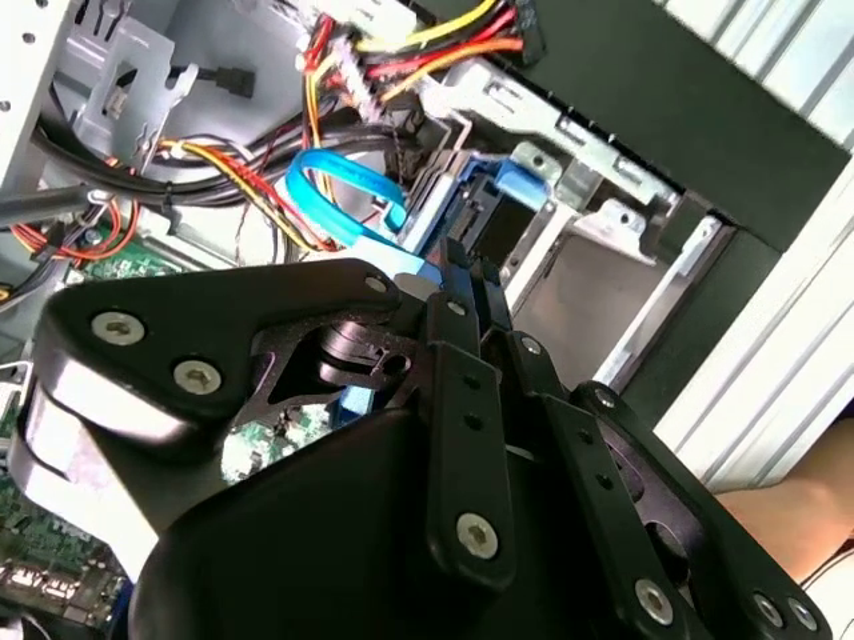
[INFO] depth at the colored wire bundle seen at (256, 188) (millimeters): 240
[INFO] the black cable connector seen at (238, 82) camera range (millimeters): 290
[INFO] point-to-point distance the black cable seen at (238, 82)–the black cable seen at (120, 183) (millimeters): 93
